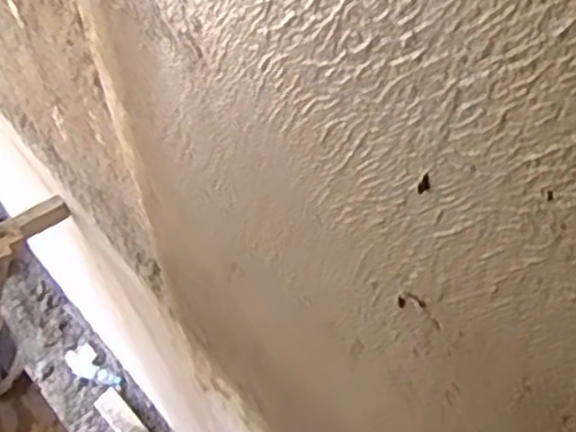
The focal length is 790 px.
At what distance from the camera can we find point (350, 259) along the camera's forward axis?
68.5 cm

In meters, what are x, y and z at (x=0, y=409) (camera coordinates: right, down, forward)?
(-0.572, 0.386, 1.541)

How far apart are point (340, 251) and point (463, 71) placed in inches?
11.74

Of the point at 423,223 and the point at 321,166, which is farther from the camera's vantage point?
the point at 321,166

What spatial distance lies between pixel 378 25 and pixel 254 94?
205 millimetres

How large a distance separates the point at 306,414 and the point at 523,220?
2.769ft

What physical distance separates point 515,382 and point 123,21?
0.499 meters

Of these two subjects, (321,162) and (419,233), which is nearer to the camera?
(419,233)

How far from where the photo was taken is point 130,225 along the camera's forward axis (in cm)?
153.7

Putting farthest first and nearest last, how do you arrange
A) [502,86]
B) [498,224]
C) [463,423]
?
[463,423]
[498,224]
[502,86]

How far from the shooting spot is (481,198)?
471 mm

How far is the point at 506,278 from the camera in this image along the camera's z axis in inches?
19.75

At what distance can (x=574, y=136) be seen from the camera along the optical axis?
0.378 m

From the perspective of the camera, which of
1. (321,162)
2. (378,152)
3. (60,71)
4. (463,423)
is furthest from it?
(60,71)

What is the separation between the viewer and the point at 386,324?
70.9cm

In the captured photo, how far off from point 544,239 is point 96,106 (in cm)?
87.6

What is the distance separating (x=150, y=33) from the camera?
74.5cm

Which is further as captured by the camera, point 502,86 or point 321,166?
point 321,166

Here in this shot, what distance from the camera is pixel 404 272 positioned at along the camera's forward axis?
61.8 centimetres

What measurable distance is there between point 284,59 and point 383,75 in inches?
4.30

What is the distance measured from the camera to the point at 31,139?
1.757m

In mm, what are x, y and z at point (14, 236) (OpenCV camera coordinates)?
(-659, 48, 1865)

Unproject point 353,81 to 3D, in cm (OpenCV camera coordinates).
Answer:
(4.2, -8.7, 50.7)
